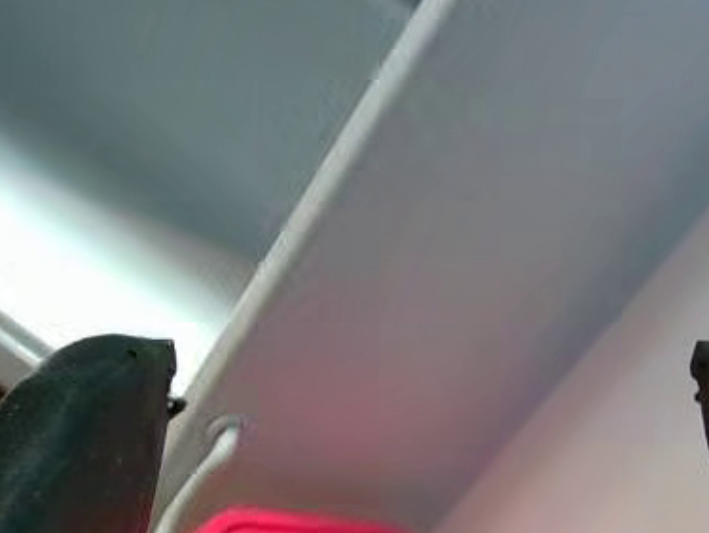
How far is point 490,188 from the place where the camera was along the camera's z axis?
14.9cm

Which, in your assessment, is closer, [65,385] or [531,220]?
[65,385]

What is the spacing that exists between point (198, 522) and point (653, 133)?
0.417ft

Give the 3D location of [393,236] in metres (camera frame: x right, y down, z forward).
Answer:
(0.008, -0.006, 0.151)

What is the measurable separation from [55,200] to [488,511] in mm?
338

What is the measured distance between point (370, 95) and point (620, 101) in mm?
47

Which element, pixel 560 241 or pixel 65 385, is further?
pixel 560 241

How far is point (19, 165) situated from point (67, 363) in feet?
1.32

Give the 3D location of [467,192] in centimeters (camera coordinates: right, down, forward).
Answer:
(2.2, -1.4, 14.9)

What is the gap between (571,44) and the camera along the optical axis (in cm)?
13.7

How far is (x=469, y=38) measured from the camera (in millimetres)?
134

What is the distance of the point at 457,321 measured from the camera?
0.16 m

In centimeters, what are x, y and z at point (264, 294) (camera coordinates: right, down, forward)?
(-1.8, 0.6, 15.4)

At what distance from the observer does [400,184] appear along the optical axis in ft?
0.48

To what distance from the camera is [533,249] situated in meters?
0.16

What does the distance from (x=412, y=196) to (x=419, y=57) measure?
26 millimetres

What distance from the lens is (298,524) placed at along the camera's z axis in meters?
0.16

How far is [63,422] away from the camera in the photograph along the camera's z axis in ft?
0.23

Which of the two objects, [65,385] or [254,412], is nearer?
[65,385]

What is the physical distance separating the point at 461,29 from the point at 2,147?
0.39 metres

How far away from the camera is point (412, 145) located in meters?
0.14
